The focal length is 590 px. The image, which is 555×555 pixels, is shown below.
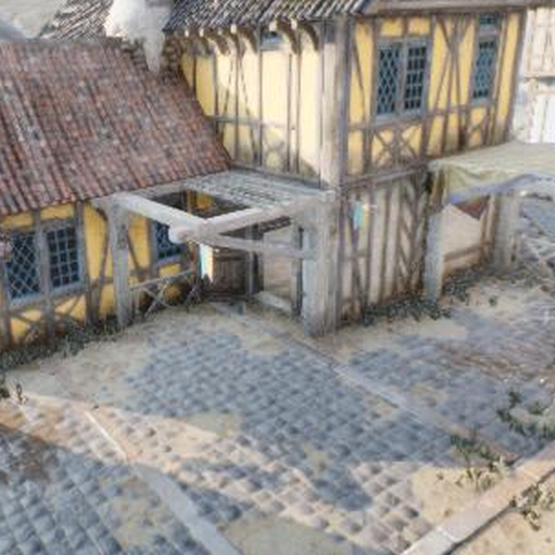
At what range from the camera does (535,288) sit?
1449cm

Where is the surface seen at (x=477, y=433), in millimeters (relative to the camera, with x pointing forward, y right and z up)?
(9395, 2757, -2225)

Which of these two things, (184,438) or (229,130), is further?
(229,130)

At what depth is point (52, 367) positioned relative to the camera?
34.2ft

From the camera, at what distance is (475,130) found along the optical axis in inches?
533

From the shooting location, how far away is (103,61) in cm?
1208

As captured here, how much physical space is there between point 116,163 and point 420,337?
6.78 metres

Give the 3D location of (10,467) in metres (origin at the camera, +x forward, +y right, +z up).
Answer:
(7.90, -3.81, -2.72)

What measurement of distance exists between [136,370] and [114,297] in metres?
2.07

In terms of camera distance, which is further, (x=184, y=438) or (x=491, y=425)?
(x=491, y=425)

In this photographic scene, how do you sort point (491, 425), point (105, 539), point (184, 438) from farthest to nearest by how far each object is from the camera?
point (491, 425) > point (184, 438) > point (105, 539)

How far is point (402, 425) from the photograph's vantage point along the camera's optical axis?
31.0 ft

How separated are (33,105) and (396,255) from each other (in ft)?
26.2

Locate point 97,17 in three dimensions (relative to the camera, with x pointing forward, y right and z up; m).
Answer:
(15.51, -5.05, 7.34)

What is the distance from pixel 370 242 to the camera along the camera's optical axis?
12163 mm

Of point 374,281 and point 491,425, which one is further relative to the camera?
point 374,281

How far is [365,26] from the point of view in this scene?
10.3 metres

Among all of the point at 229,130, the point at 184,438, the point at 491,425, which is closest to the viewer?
the point at 184,438

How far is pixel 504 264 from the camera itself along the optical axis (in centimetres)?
1524

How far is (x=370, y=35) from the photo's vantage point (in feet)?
34.4

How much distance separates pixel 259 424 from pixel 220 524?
2106mm

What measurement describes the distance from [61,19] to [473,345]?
1512 centimetres

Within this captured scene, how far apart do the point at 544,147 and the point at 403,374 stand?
6013mm
